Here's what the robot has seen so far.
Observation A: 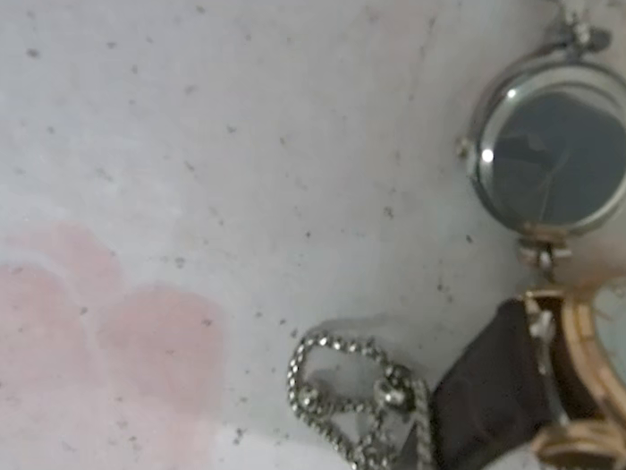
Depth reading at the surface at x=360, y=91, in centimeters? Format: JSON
{"estimate_cm": 8.9}
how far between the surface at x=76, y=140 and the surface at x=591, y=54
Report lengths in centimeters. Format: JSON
{"estimate_cm": 7.9}
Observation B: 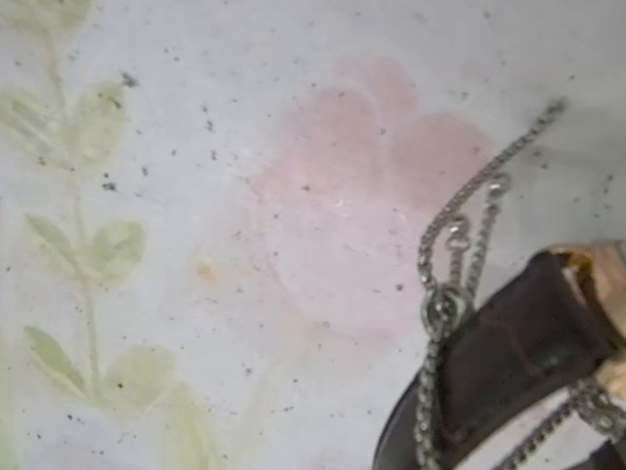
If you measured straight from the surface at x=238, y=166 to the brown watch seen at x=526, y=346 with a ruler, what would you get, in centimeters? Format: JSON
{"estimate_cm": 9.2}
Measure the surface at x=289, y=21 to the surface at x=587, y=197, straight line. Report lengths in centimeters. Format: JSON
{"estimate_cm": 7.4}
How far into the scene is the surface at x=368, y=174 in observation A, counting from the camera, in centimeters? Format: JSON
{"estimate_cm": 9.4}
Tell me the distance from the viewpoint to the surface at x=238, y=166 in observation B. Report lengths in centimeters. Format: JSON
{"estimate_cm": 15.2}
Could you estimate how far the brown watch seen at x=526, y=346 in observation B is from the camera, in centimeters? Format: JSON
{"estimate_cm": 7.9}
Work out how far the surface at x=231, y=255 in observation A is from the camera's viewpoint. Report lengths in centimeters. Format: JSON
{"estimate_cm": 10.3}
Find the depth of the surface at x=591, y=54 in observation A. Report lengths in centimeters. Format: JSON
{"estimate_cm": 8.2}
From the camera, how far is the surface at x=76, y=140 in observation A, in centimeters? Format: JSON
{"estimate_cm": 9.8}
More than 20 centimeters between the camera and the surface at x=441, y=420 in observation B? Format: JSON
{"estimate": false}
